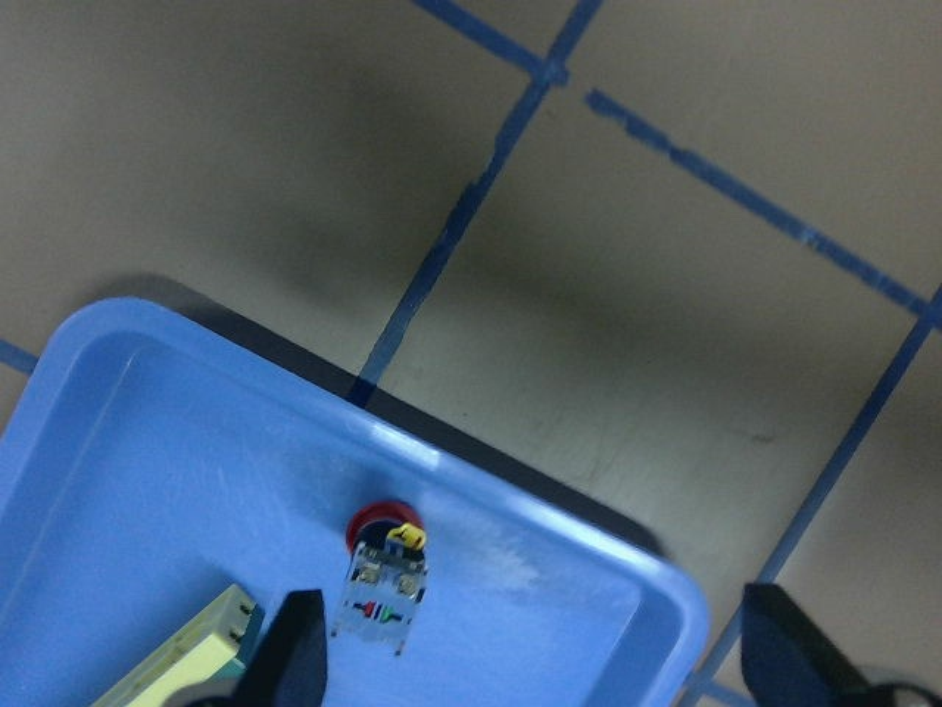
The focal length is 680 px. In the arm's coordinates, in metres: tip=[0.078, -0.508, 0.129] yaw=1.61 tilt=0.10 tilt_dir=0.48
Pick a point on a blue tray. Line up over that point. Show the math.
Blue tray: at (174, 470)
Spot straight below the gripper: (490, 427)
Error right in the image ≈ -0.133 m
Error up in the image ≈ -0.014 m
Image right, in the arm's axes = (cos(yaw), sin(yaw)) = (cos(1.61), sin(1.61)) = (-0.039, 0.999)
Image up, in the arm's axes = (-sin(yaw), cos(yaw)) = (-0.999, -0.039)
Move = error right * image right + error up * image up = -0.133 * (-0.039, 0.999) + (-0.014) * (-0.999, -0.039) = (0.019, -0.132) m
Target = tip + move = (0.078, -0.508) + (0.019, -0.132) = (0.097, -0.640) m
Distance to move = sqrt(0.019^2 + (-0.132)^2) = 0.133 m
Lined up already (within 0.02 m)? 0.133 >= 0.02, so no
